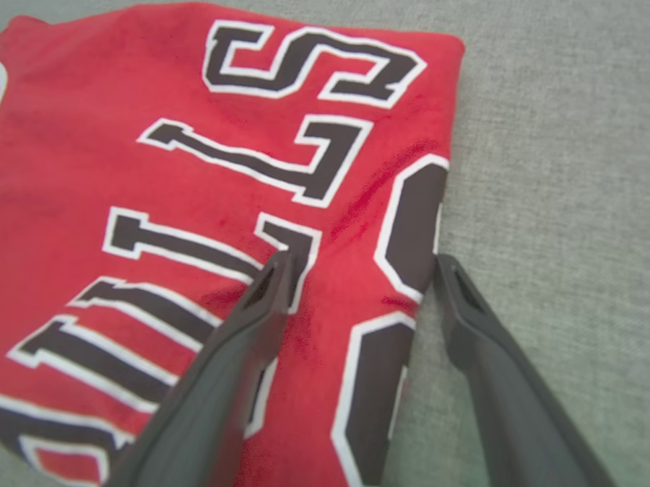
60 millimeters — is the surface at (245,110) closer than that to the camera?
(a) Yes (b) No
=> b
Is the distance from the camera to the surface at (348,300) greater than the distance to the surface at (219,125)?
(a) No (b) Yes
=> a
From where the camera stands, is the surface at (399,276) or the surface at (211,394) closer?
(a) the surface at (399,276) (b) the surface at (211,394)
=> b
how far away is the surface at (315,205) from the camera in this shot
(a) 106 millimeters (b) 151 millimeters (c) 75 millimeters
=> a
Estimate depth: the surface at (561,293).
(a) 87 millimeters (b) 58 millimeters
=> a
